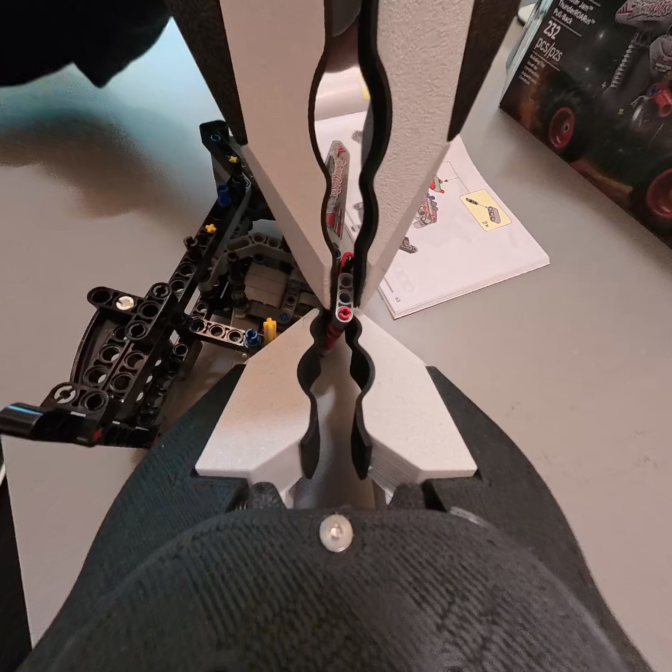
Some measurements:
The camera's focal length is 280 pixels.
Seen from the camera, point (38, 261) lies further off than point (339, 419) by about 0.026 m.
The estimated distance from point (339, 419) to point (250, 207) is 0.118 m.
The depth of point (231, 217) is 0.129 m.
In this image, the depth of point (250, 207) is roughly 0.139 m.
